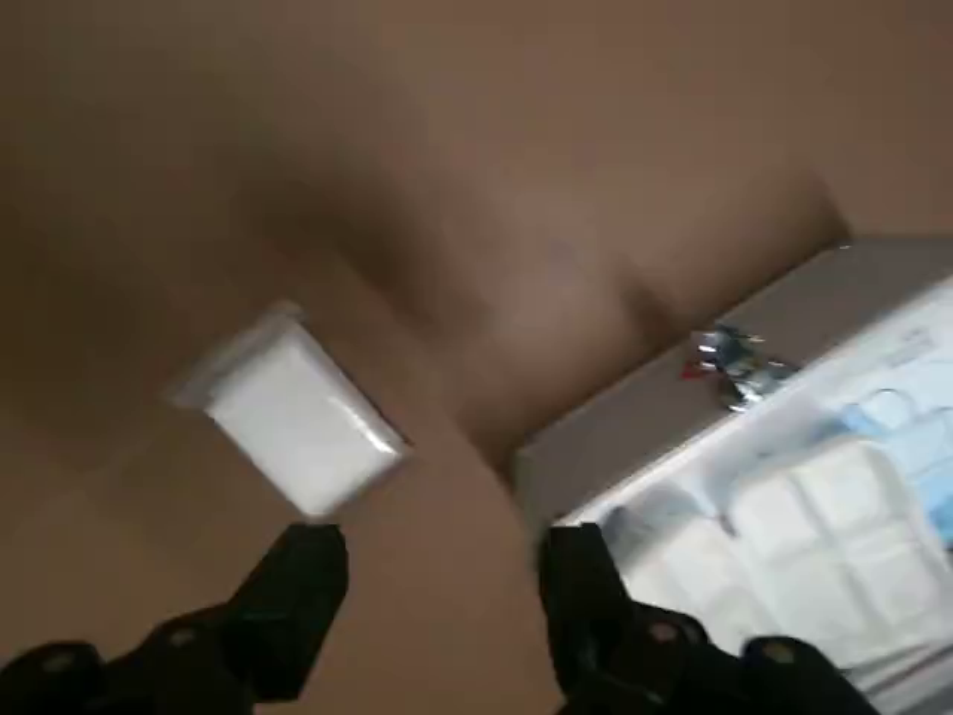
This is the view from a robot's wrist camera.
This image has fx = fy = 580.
the kit depth estimate - 27.3 cm.
range the kit at pixel (775, 493) to the medicine box at pixel (300, 422) - 25.5 cm.
the medicine box grip opening - 7.3 cm.
distance from camera to the medicine box - 33.4 cm.
longest extent of the medicine box - 12.0 cm.
